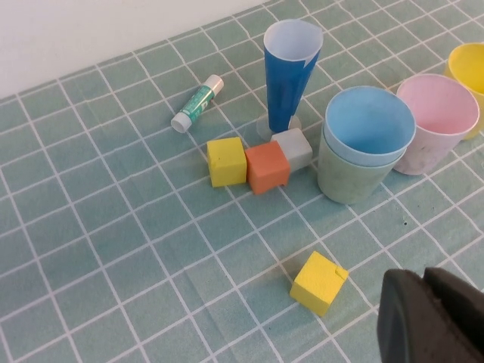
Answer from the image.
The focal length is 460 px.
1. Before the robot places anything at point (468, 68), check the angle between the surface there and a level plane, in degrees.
51
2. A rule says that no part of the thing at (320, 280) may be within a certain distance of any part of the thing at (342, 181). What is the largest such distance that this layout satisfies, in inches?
2.8
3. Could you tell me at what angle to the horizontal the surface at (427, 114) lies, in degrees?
67
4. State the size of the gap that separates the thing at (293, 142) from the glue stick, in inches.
3.5
